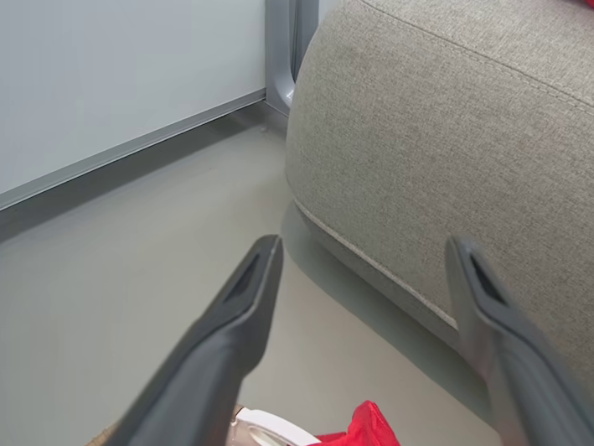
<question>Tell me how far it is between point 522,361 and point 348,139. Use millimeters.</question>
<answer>297mm or so.</answer>
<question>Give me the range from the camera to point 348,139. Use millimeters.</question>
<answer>349mm.</answer>
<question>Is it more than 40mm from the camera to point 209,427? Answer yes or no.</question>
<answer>Yes</answer>
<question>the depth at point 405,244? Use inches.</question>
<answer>It's about 14.0in away.</answer>
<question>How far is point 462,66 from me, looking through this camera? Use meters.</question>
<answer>I'd estimate 0.274m.</answer>
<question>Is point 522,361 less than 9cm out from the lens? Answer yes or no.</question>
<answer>Yes</answer>
